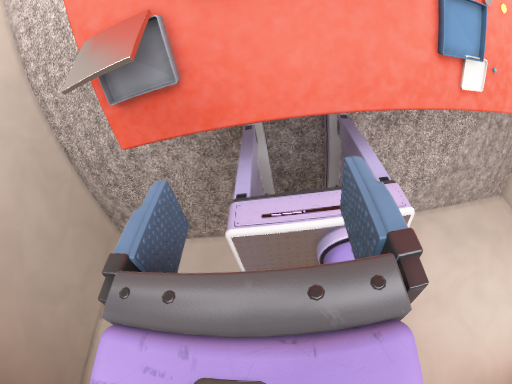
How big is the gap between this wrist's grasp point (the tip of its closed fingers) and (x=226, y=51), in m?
0.547

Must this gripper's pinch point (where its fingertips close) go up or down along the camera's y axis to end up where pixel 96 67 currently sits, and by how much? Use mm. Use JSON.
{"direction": "up", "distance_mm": 267}

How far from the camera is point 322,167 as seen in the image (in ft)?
5.410

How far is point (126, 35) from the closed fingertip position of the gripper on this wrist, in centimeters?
51.6

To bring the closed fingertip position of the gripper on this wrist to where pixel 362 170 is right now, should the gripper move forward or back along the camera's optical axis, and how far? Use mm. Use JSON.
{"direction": "back", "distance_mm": 30}

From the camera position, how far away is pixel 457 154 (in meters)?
1.485

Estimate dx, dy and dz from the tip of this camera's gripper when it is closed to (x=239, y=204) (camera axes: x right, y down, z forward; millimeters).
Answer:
(-52, 37, 598)

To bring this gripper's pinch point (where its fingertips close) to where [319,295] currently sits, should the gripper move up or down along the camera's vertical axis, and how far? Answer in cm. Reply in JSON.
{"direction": "down", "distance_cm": 2.6}

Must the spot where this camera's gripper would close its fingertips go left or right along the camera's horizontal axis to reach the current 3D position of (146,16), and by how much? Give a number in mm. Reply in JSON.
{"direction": "left", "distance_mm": 253}

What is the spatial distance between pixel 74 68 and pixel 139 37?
0.655 ft

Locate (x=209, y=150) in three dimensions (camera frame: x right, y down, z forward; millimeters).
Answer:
(-318, -283, 1576)

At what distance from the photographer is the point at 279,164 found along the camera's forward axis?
1.643 meters

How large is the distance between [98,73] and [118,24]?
17.7 centimetres

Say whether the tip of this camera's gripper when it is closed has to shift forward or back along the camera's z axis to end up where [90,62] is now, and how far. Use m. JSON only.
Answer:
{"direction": "forward", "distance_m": 0.256}

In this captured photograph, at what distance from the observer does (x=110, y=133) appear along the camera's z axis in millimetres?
1467

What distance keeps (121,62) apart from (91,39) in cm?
23.7

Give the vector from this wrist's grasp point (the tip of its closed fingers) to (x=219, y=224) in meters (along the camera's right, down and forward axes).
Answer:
(-0.328, 0.290, 1.959)

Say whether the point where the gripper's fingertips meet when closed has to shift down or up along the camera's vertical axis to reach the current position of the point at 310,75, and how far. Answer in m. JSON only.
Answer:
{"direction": "up", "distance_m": 0.314}

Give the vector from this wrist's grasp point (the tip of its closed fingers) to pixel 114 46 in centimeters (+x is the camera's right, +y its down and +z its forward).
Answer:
(-31.0, -31.9, 25.1)

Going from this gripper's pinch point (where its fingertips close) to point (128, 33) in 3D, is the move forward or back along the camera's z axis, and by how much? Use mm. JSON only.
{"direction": "forward", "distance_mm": 255}
